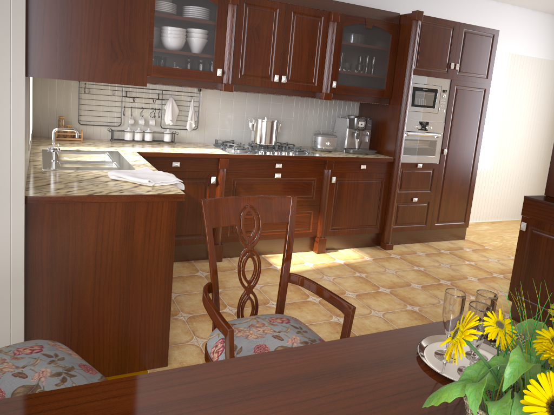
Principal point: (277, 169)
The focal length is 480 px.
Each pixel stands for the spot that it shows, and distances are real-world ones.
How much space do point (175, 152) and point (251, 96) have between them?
1077mm

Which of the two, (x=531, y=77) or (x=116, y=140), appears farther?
(x=531, y=77)

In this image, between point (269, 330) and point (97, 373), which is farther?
point (269, 330)

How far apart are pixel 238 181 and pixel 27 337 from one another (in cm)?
189

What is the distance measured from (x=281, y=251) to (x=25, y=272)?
2254 millimetres

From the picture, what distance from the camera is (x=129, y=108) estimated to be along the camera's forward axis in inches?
144

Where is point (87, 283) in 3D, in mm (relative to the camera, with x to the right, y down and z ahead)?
(-776, 471, 1962)

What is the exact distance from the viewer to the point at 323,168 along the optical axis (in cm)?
385

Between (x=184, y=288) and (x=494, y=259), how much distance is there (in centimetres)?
276

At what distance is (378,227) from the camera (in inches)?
166

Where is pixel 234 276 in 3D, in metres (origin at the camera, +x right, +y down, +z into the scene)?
(-0.29, 0.74, 3.30)

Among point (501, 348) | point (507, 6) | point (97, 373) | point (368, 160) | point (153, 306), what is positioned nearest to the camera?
point (501, 348)

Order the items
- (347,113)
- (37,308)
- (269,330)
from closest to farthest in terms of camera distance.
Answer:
(269,330) < (37,308) < (347,113)

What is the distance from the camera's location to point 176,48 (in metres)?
3.29

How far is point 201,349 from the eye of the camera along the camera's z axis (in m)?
2.35

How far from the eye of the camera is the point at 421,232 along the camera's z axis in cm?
449

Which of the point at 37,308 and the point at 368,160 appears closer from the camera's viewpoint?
the point at 37,308

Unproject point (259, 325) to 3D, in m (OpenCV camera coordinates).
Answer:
(-0.05, 0.46, 1.40)

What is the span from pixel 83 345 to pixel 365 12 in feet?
10.4

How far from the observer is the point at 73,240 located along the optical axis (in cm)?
191

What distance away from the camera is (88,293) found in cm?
197

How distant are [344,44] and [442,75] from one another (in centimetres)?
99

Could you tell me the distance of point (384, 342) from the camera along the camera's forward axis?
106cm
